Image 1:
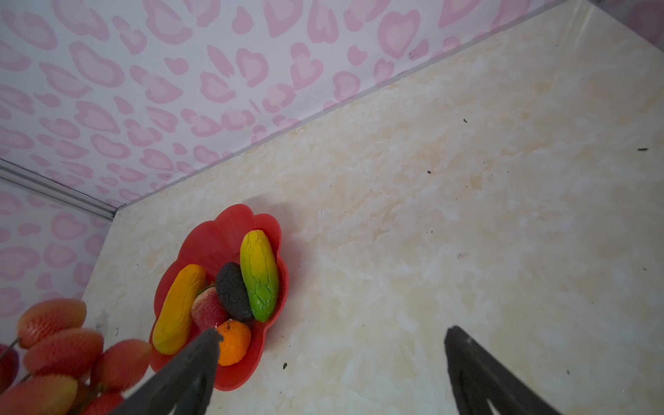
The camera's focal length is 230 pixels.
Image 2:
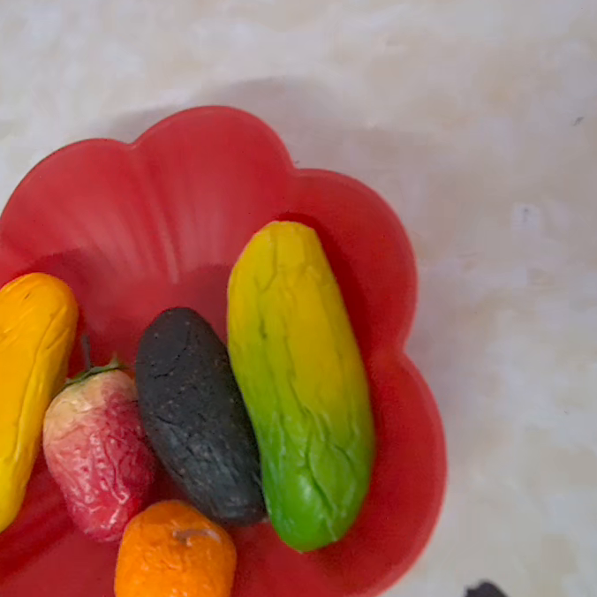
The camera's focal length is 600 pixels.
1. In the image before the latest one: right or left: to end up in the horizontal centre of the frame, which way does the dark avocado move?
right
